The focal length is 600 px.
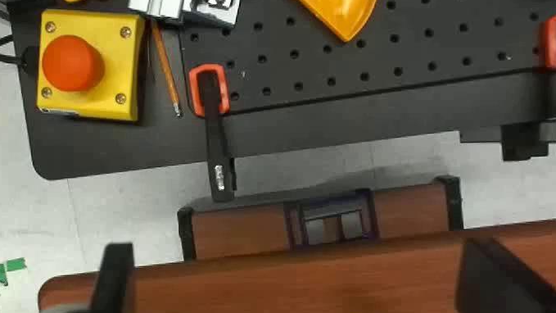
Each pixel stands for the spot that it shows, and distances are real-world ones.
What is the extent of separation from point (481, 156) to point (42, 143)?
93.2 centimetres

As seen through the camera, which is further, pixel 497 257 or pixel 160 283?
pixel 160 283

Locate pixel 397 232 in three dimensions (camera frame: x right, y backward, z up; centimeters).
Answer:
(20.8, -110.0, -13.6)

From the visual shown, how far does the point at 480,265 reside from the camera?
15.7 cm

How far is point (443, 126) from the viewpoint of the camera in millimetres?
506

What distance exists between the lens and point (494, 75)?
499 mm

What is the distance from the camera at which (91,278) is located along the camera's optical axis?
1.490ft

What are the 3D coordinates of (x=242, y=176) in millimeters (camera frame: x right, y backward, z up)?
(-72, -1210, -41)

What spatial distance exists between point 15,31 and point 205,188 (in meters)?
0.730

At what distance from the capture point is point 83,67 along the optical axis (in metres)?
0.422

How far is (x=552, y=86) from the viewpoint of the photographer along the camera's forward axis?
0.496 metres

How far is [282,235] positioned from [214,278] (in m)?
0.667

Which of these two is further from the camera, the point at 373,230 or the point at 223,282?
the point at 373,230

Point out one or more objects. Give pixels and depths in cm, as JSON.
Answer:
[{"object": "red button", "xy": [72, 63], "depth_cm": 42.0}, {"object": "black pegboard", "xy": [404, 67], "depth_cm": 49.2}]

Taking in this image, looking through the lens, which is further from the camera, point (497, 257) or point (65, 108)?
point (65, 108)

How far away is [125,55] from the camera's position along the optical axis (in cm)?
45.8

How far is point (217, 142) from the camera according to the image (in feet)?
1.586

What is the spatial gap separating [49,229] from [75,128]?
2.565 ft
